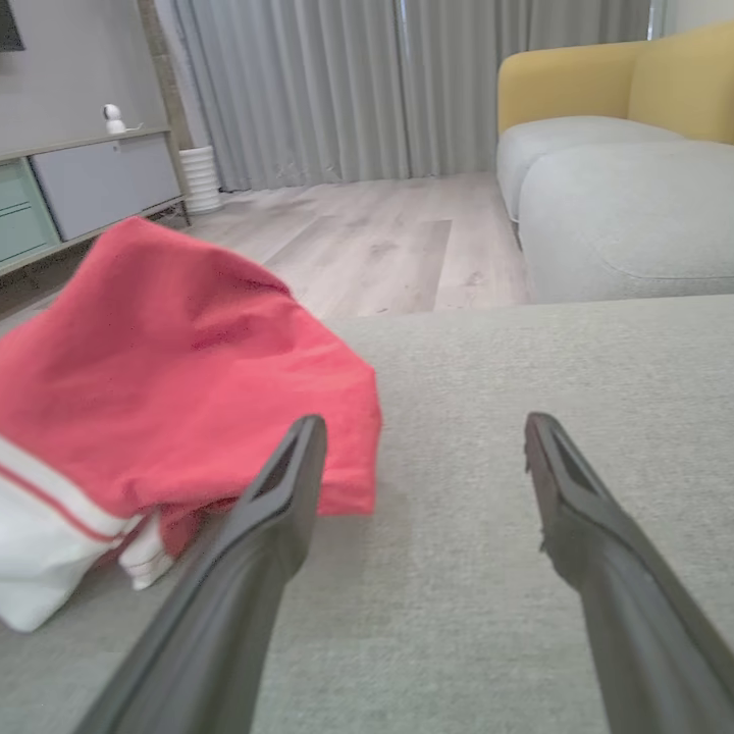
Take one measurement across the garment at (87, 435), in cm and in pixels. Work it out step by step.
Actual size ≈ 11.8 cm
Edges: (44, 311), (140, 587)
Size in the image = √((140 − 44)² + (587 − 311)²) = 292 px
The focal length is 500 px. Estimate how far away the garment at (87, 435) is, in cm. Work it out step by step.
Distance = focal length × actual size ÷ size in the image = 500 × 11.8 ÷ 292 = 20.2 cm
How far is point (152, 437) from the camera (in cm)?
19.6
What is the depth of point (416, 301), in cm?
145.3
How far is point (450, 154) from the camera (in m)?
3.363
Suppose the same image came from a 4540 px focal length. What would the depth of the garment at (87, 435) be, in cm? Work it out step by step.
Distance = focal length × actual size ÷ size in the image = 4540 × 11.8 ÷ 292 = 183.5 cm
